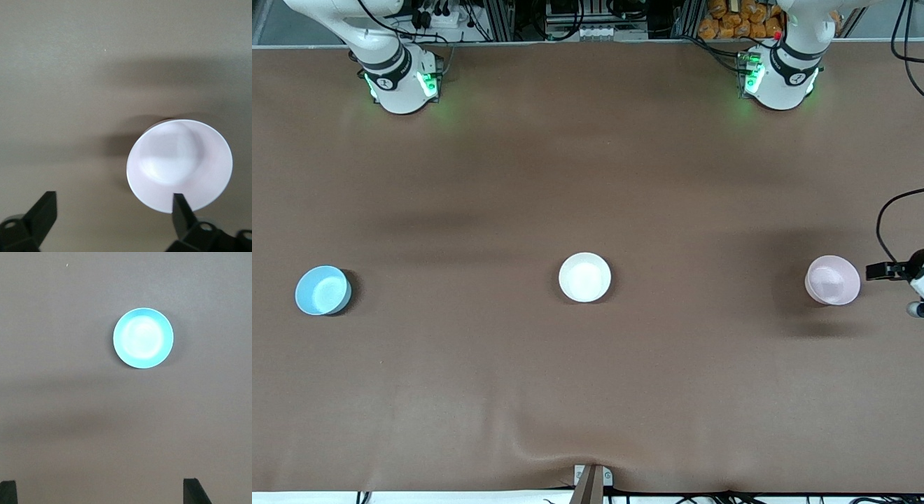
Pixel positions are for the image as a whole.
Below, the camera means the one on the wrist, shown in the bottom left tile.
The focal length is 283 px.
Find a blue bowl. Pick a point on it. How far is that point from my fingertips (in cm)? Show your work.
Where the fingertips would meet: pixel (100, 483), depth ≈ 16.4 cm
Blue bowl: pixel (143, 338), depth ≈ 59.1 cm
Ahead = object depth - fingertip depth = 59.1 - 16.4 = 42.7 cm
Right of the fingertips ≈ 6.1 cm
Down from the fingertips ≈ -15.0 cm
Distance = √(ahead² + right² + down²) = √(42.7² + 6.1² + (-15.0)²) = 45.7 cm
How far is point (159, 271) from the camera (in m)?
0.58
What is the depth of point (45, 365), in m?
0.62
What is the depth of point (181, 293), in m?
0.58
